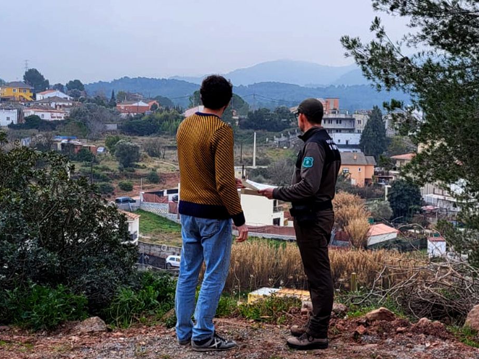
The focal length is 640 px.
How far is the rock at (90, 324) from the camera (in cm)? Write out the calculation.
Edge pixels: (73, 328), (105, 323)
Actual span ~ 21.8 cm
Span in pixels = sqrt((105 - 73)**2 + (328 - 323)**2) = 32 px
Distance from the camera = focal length * actual span / span in pixels = 640 * 21.8 / 32 = 436.0 cm
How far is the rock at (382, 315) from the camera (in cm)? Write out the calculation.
Edge pixels: (364, 316), (395, 315)
Actual span ~ 21.0 cm
Span in pixels = sqrt((395 - 364)**2 + (316 - 315)**2) = 31 px
Distance from the camera = focal length * actual span / span in pixels = 640 * 21.0 / 31 = 433.5 cm
